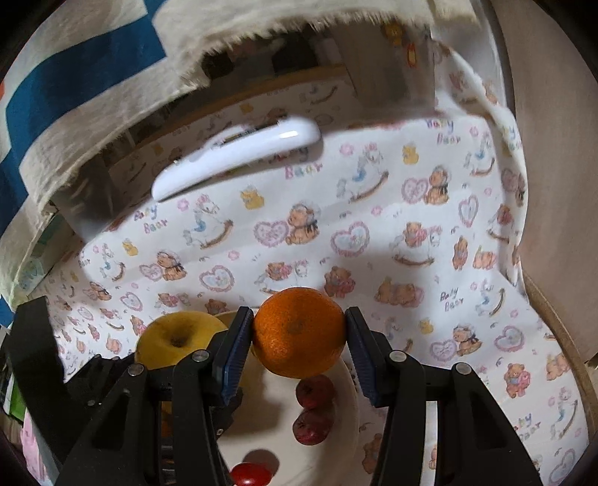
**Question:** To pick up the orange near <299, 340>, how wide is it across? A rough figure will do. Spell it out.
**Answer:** four centimetres

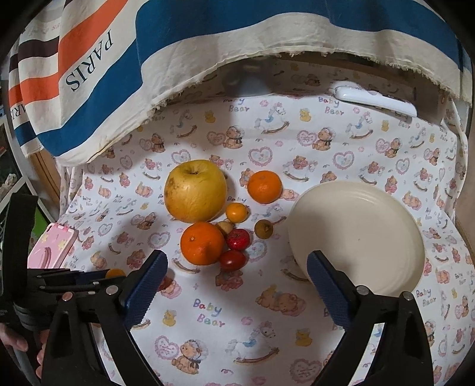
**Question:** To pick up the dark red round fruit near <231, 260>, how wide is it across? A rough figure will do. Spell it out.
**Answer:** three centimetres

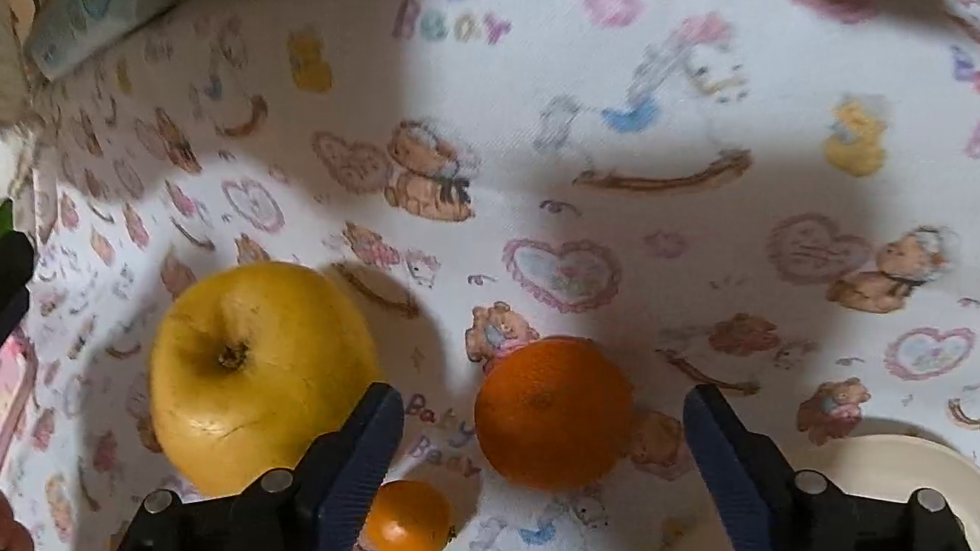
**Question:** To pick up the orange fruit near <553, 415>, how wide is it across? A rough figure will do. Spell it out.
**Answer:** five centimetres

